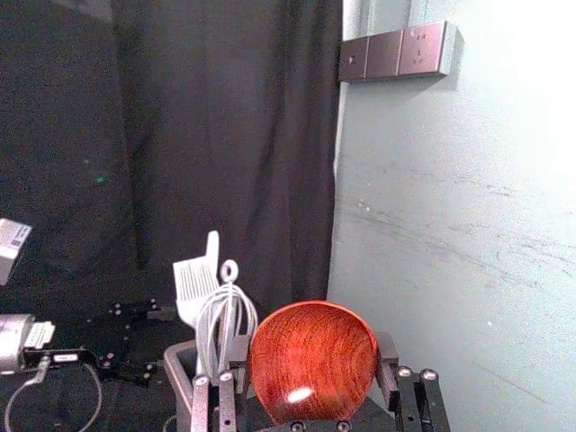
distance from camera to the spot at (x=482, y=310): 657 millimeters
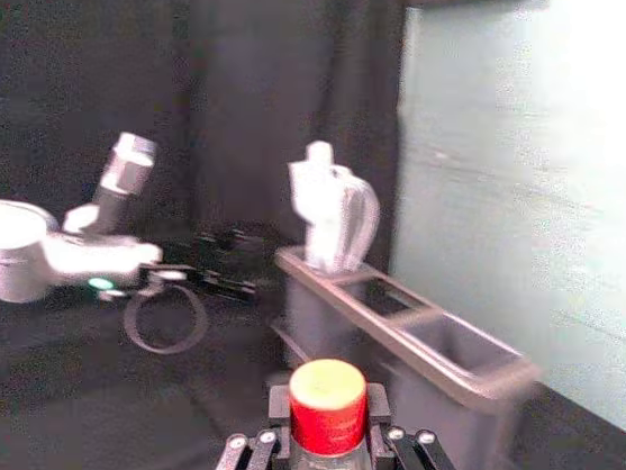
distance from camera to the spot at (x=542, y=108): 770 millimeters
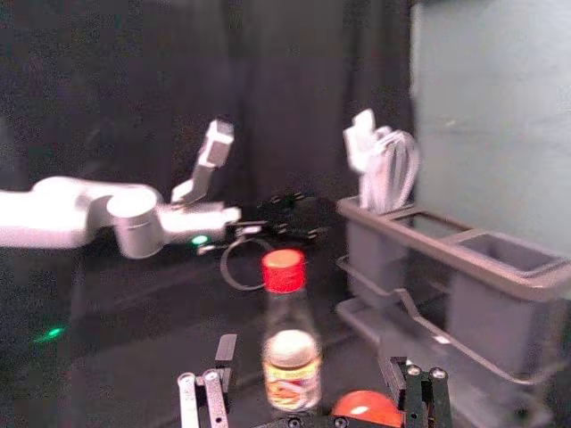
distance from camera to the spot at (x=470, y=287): 283 millimeters
